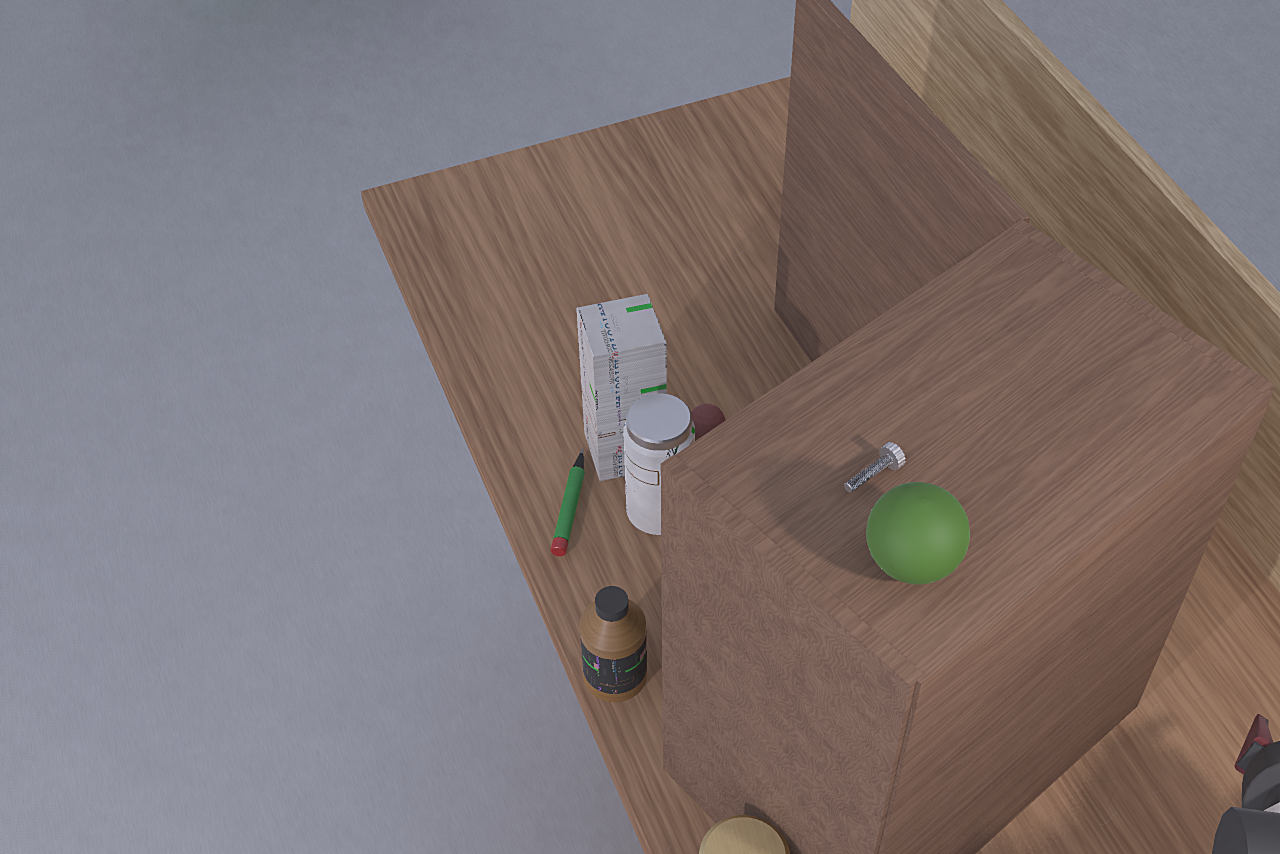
Tell me: the ball @ 706,418 or the point at 759,37, which is nearer the camera? Answer in JSON.
Answer:
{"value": "ball @ 706,418"}
What depth would a depth sensor at the camera report for the box @ 617,372 in meters? Answer in JSON.
Answer:
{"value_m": 1.55}
Can you tell me whether the point at 1032,374 or the bottle @ 613,646 is closer to the camera? Answer in JSON.
Answer:
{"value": "point at 1032,374"}
